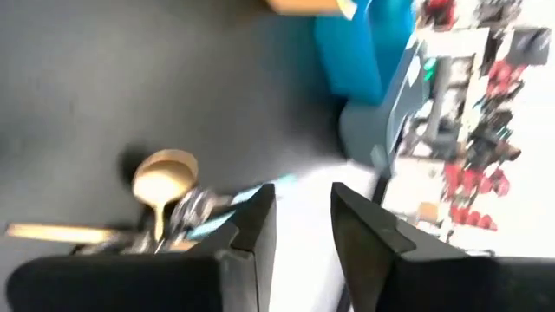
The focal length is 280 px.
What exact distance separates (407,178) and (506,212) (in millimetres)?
977

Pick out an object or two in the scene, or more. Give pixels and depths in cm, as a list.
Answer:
- gold spoon (163, 177): 18.7 cm

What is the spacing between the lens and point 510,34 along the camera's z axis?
319.8 centimetres

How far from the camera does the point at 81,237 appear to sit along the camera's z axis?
0.531 feet

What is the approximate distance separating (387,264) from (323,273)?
42.0cm

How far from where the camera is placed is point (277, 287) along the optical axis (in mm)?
345

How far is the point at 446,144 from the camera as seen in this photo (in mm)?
3075

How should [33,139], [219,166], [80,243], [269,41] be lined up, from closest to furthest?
[33,139] < [80,243] < [219,166] < [269,41]

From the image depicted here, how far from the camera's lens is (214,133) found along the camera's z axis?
23.4cm

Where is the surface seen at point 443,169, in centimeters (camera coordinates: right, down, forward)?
(188.3, 14.6, 318.7)

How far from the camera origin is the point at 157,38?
0.185 m

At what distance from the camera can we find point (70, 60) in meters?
0.148

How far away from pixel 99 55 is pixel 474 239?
3.445m

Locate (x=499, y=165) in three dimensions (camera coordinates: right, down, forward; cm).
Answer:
(228.7, 9.7, 287.8)

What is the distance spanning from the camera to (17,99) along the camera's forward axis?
134mm

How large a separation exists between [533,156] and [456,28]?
186.2cm

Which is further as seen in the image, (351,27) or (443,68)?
(443,68)

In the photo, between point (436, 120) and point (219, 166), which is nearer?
point (219, 166)
